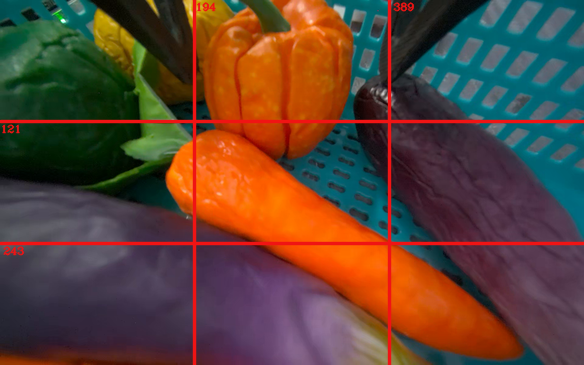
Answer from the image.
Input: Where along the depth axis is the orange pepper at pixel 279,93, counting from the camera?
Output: approx. 7.4 centimetres
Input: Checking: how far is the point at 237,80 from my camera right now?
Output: approx. 7.6 centimetres
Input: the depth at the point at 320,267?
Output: approx. 6.7 centimetres
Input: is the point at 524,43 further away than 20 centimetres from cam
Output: no
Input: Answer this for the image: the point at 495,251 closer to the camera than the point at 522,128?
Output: yes
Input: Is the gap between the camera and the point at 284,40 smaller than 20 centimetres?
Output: yes
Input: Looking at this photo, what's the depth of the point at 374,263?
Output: approx. 6.6 centimetres
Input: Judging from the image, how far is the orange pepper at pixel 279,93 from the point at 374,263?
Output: approx. 6.4 centimetres
